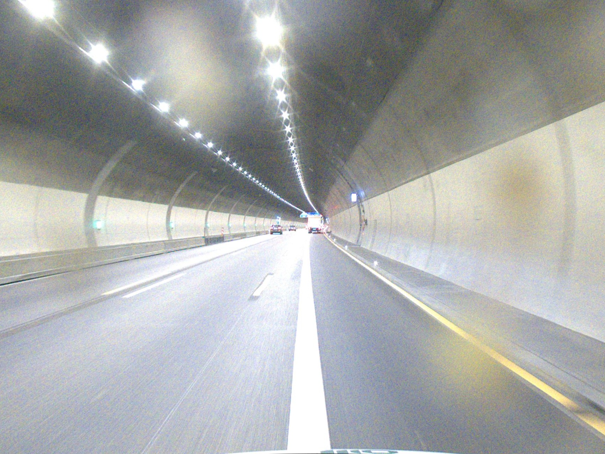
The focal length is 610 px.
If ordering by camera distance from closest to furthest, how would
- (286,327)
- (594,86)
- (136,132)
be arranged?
(594,86) → (286,327) → (136,132)

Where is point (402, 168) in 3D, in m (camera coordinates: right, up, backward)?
(3.84, 2.17, -23.42)

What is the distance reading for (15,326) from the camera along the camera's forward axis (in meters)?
8.95

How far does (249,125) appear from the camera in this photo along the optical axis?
43.0 m

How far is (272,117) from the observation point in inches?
1497

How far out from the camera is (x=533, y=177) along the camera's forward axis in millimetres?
10862

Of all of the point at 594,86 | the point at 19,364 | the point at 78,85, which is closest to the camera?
the point at 19,364

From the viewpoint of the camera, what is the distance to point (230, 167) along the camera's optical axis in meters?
65.0

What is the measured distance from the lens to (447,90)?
13743 millimetres

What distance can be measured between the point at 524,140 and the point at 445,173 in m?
6.25

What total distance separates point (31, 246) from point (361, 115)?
1624 centimetres

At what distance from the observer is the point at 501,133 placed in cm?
1201

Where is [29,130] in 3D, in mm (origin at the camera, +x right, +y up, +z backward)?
(-11009, 3716, -24919)

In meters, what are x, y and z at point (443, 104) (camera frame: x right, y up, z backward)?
(3.37, 2.79, -14.49)

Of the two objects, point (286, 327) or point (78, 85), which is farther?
point (78, 85)

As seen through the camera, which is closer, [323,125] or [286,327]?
[286,327]

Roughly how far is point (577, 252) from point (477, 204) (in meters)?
5.52

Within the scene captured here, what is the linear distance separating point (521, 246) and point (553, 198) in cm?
160

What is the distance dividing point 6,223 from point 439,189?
18.5 meters

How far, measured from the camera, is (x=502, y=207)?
12662mm

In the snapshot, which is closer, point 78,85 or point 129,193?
point 78,85

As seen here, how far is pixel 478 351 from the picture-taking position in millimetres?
7610

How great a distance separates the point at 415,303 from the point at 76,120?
67.2ft
